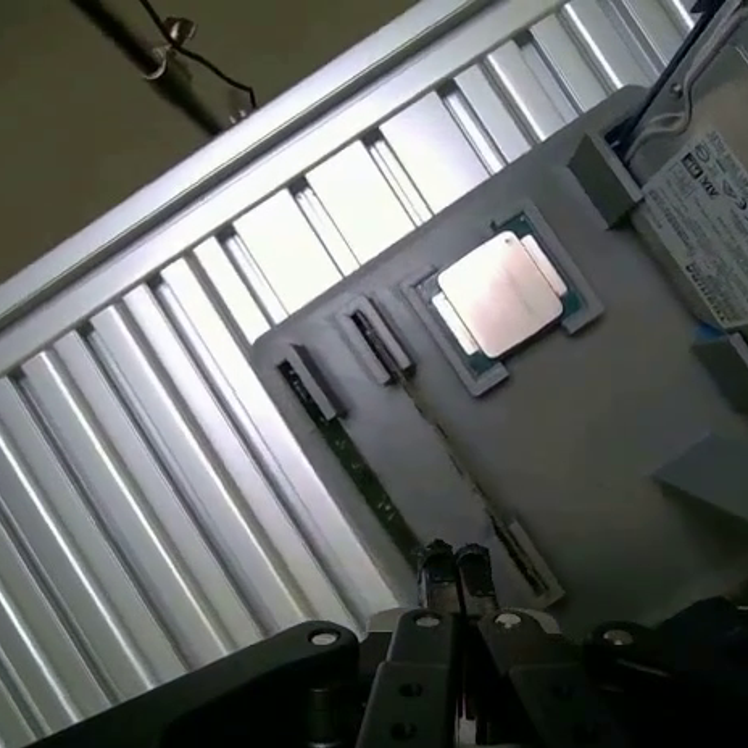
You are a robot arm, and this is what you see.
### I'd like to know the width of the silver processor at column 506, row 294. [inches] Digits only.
1.9

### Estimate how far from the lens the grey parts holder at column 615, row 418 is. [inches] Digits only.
10.5

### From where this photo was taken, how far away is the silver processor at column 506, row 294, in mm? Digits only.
255

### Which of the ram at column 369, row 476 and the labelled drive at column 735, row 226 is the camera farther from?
ram

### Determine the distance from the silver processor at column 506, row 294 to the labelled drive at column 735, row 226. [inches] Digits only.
3.5

